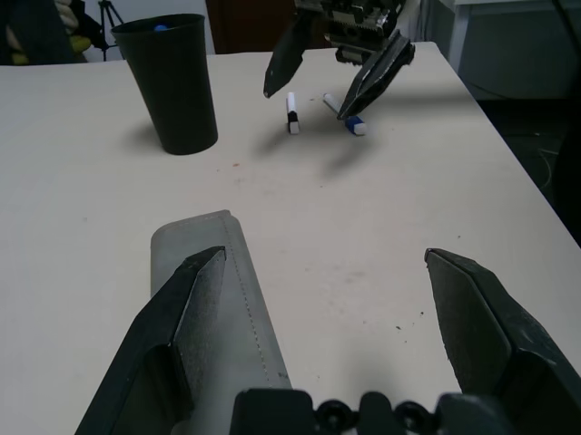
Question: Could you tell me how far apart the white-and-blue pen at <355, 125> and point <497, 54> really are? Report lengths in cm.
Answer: That's roughly 180.5 cm.

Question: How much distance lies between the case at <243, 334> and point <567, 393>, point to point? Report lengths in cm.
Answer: 12.3 cm

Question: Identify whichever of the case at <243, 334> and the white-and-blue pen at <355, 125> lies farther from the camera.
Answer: I think the white-and-blue pen.

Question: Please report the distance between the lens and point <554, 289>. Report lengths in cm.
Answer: 19.3 cm.

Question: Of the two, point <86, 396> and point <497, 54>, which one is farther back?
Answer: Point <497, 54> is the more distant one.

